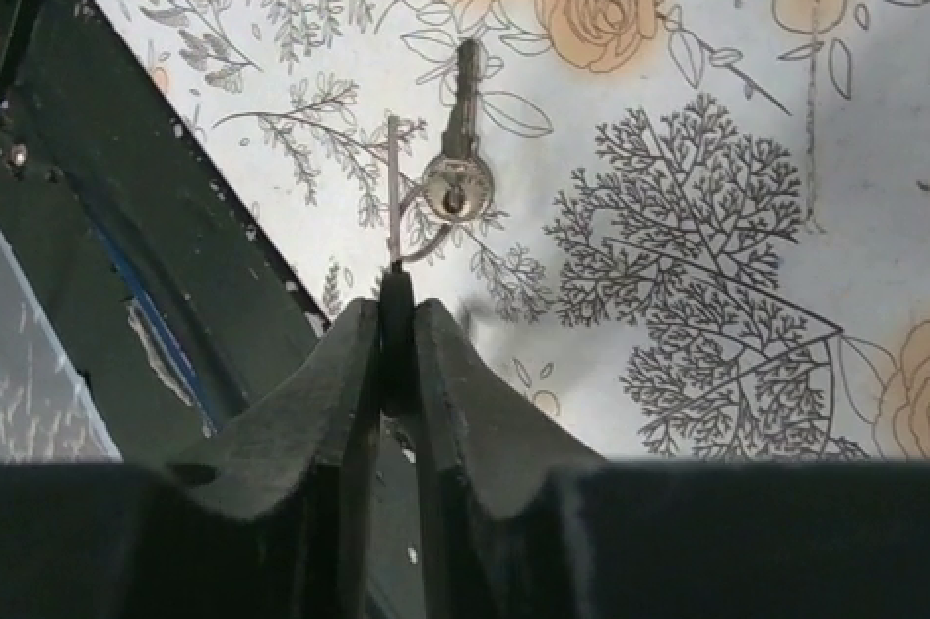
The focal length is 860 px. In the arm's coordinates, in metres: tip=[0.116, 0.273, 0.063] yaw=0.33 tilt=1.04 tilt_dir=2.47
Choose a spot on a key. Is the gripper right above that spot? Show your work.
Key: pixel (458, 184)
Spot straight below the gripper: (569, 282)
Error right in the picture ≈ -0.030 m
Error up in the picture ≈ 0.022 m
Picture right, in the arm's axes = (cos(yaw), sin(yaw)) = (cos(0.33), sin(0.33)) = (0.946, 0.324)
Picture up, in the arm's axes = (-sin(yaw), cos(yaw)) = (-0.324, 0.946)
Move = error right × picture right + error up × picture up = -0.030 × (0.946, 0.324) + 0.022 × (-0.324, 0.946) = (-0.036, 0.011) m
Goal = tip + move = (0.116, 0.273) + (-0.036, 0.011) = (0.080, 0.284) m
Length of the move = √((-0.036)² + 0.011²) = 0.038 m
Lined up (within 0.02 m)? 0.038 ≥ 0.02, so no
